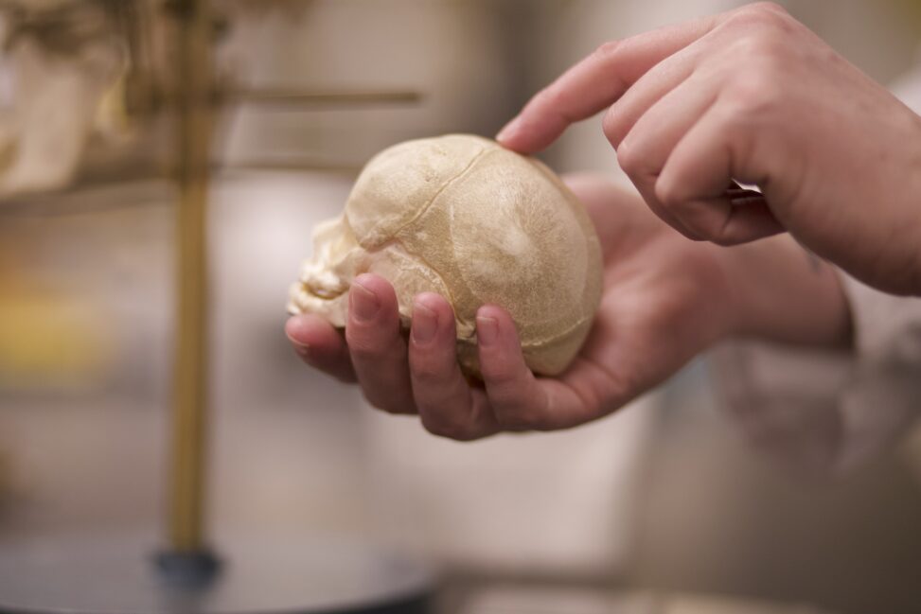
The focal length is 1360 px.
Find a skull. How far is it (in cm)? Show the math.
Location: (464, 245)
Edges: (319, 225), (600, 273)
Size in the image = √((600 − 319)² + (273 − 225)²) = 285 px
Physical size ≈ 9.8 cm
Distance = focal length × physical size ÷ size in the image = 1360 × 9.8 ÷ 285 = 46.8 cm
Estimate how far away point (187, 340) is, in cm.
58.2
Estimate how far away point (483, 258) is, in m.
0.46
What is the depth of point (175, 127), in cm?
57.3
